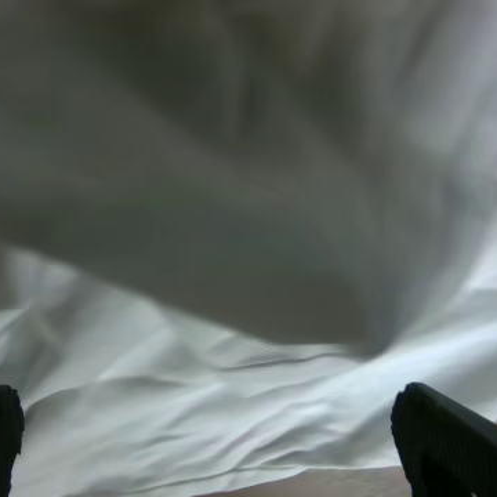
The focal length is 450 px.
- Does the direction the gripper faces take it within 0.036 meters of the white cloth at (180, 407)?
- nope
